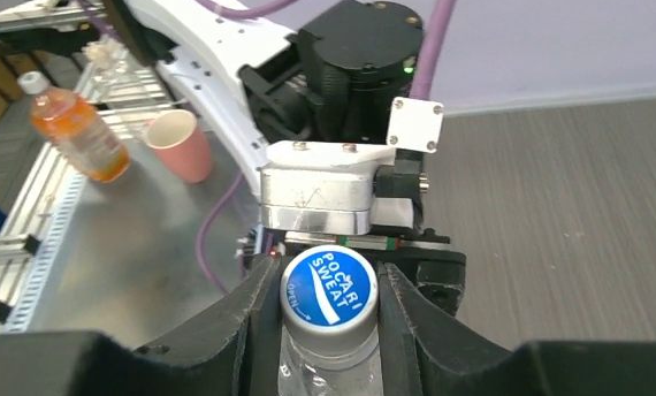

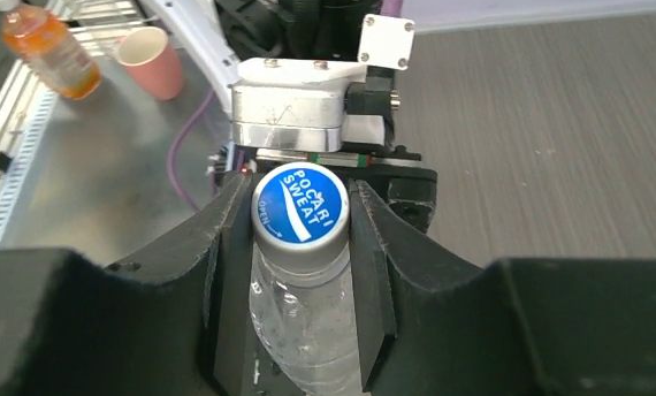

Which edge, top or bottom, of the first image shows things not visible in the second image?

top

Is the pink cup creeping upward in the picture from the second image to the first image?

no

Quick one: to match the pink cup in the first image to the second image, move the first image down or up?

up

